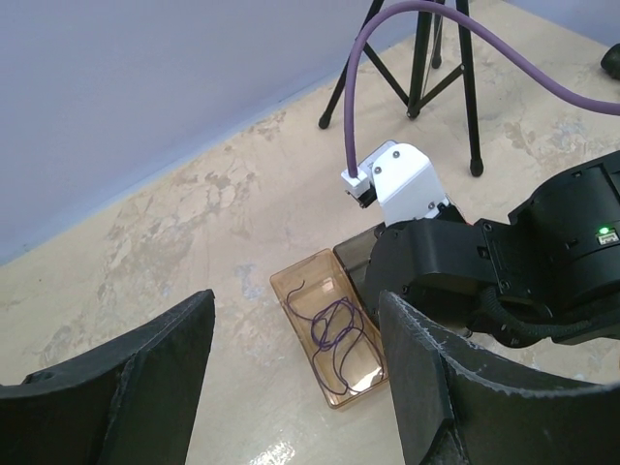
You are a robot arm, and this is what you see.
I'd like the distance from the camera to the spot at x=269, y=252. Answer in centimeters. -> about 53.1 centimeters
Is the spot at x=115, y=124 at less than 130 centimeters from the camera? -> yes
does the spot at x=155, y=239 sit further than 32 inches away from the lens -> no
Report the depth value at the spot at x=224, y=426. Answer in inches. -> about 16.5 inches
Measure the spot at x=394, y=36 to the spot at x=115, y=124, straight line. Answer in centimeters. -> about 55.7 centimeters
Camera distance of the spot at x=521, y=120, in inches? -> about 23.7 inches
